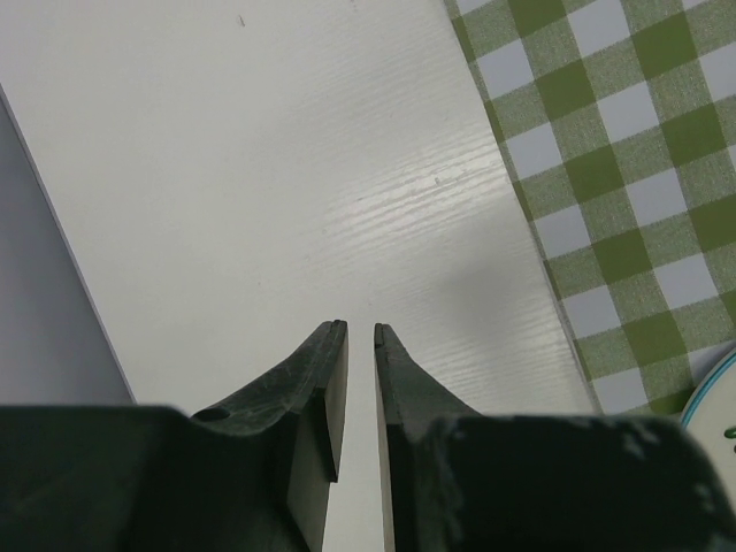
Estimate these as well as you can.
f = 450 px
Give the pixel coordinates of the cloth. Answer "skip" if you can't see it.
x=621, y=173

